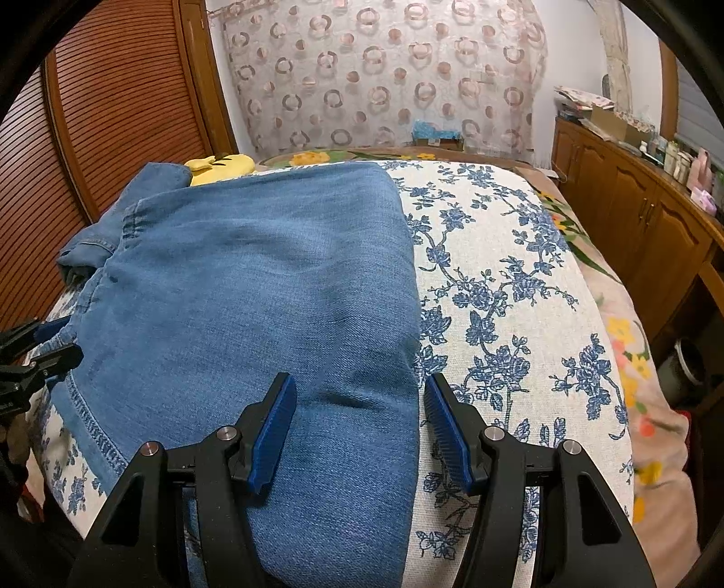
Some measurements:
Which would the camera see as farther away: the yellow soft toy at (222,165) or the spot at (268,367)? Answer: The yellow soft toy at (222,165) is farther.
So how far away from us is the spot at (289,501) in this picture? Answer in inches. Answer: The spot at (289,501) sits about 2.5in away.
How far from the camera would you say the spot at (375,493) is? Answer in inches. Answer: The depth is 2.6in.
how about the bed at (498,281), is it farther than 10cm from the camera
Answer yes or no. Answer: yes
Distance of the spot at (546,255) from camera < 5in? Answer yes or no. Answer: no
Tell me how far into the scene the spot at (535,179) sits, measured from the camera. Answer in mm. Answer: Estimated at 920mm.
